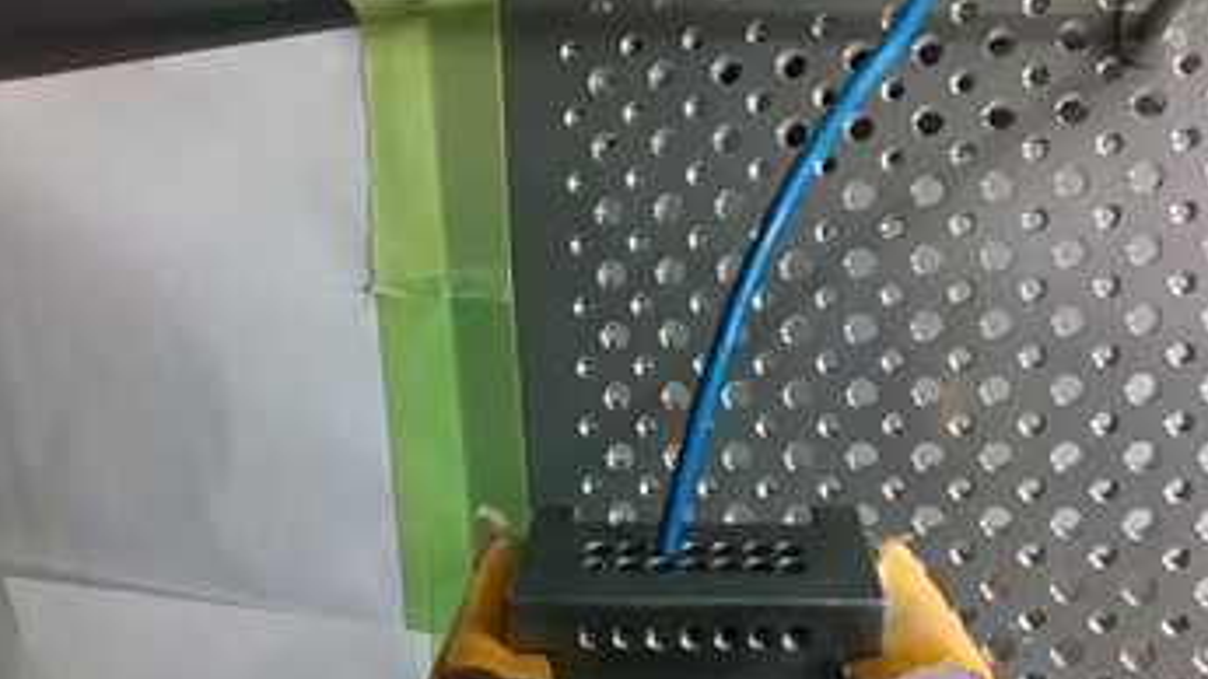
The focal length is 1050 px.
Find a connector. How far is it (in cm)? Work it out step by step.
Pixel: (695, 596)
Opposite edges: (509, 595), (880, 600)
Size in pixels = √((880 - 509)² + (600 - 595)²) = 371 px
Actual size ≈ 4.3 cm
Depth = focal length × actual size / size in pixels = 1050 × 4.3 / 371 = 12.2 cm
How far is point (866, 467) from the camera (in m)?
0.333
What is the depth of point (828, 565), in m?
0.126
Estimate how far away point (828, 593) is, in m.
0.121
